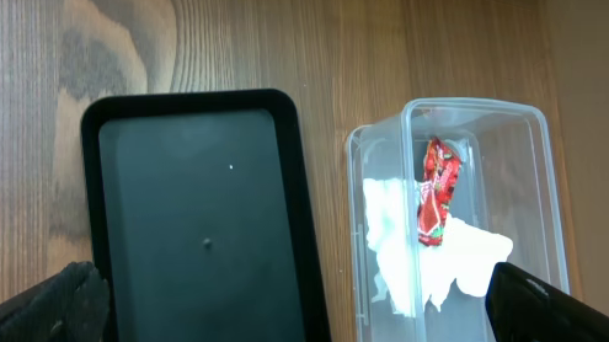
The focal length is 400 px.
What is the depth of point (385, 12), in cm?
49.3
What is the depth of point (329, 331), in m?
0.39
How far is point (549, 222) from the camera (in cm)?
42.9
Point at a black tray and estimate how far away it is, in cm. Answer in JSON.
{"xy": [198, 215], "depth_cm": 37.3}
